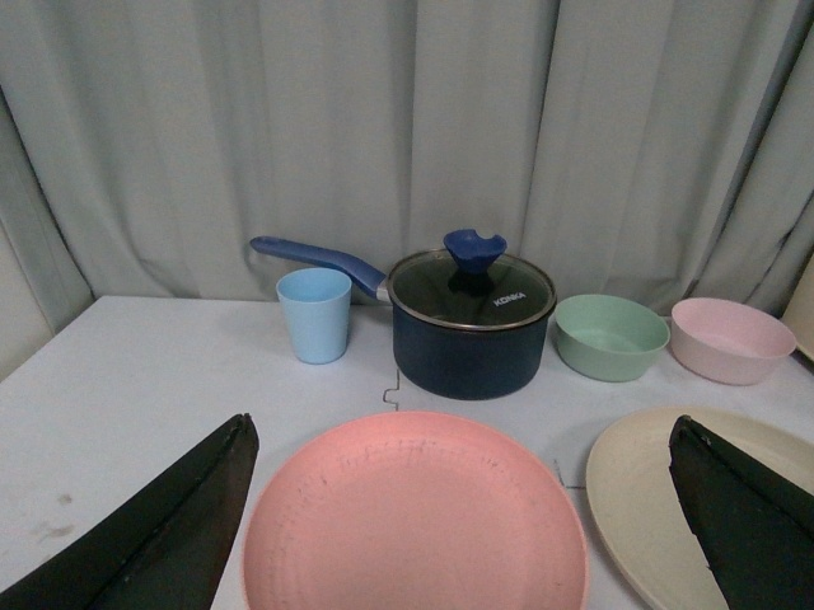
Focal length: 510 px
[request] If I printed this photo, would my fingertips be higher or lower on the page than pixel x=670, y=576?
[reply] Higher
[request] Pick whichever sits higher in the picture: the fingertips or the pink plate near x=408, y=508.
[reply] The fingertips
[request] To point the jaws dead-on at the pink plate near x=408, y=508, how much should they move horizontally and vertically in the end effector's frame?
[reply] Left by 0.3 inches, down by 10.0 inches
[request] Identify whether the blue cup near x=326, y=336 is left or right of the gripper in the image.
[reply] Left
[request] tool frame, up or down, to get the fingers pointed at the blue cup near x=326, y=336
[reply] Down
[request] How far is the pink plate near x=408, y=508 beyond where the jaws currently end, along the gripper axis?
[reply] 7.2 inches
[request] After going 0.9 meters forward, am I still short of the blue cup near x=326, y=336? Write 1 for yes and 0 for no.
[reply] 0
